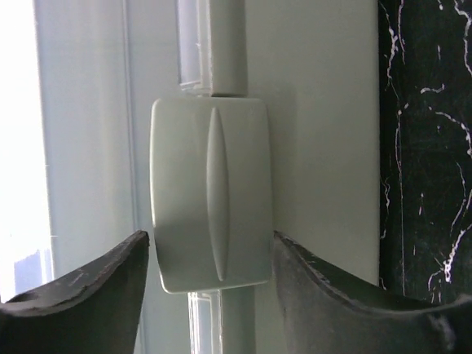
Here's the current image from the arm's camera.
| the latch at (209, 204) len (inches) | 3 |
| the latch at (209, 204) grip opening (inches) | 2 |
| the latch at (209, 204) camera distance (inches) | 6 |
